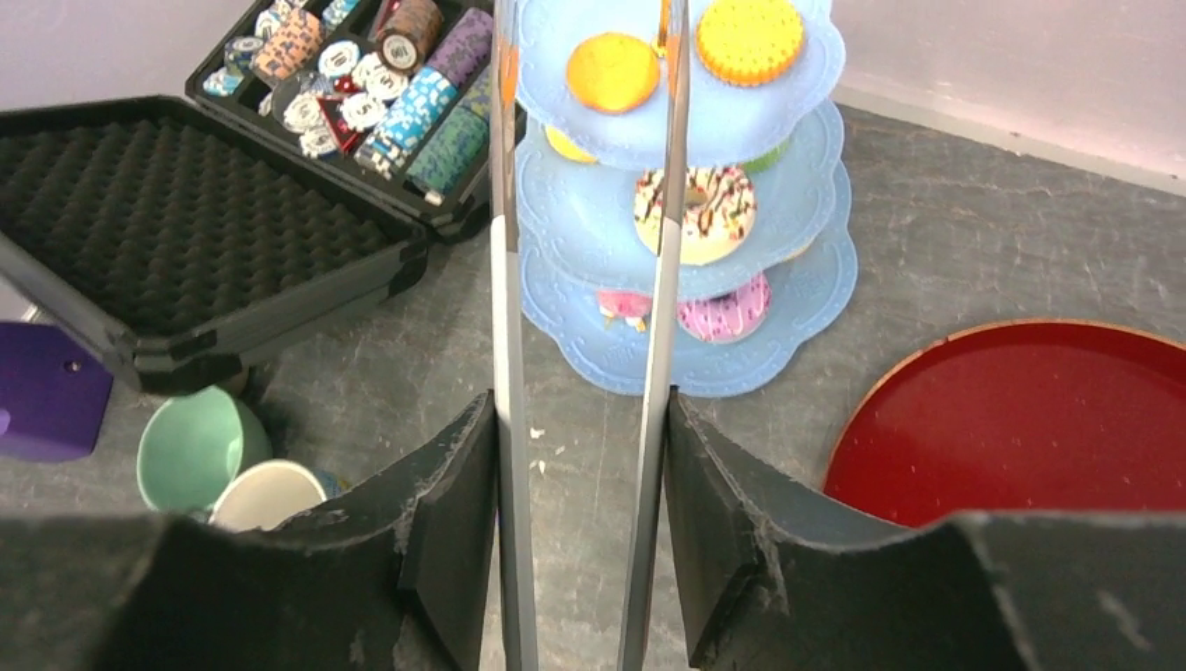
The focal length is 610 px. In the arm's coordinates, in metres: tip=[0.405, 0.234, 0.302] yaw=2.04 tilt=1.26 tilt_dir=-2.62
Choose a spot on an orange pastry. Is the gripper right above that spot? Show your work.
Orange pastry: at (611, 70)
Where the gripper would land: (656, 512)
Error right in the image ≈ 0.001 m
Error up in the image ≈ 0.178 m
Image right, in the arm's axes = (cos(yaw), sin(yaw)) = (cos(2.04), sin(2.04)) = (-0.452, 0.892)
Image up, in the arm's axes = (-sin(yaw), cos(yaw)) = (-0.892, -0.452)
Move = error right * image right + error up * image up = 0.001 * (-0.452, 0.892) + 0.178 * (-0.892, -0.452) = (-0.159, -0.080) m
New position = tip + move = (0.405, 0.234) + (-0.159, -0.080) = (0.246, 0.154) m
Length of the move = sqrt((-0.159)^2 + (-0.080)^2) = 0.178 m
Lined up (within 0.02 m)? 0.178 >= 0.02, so no
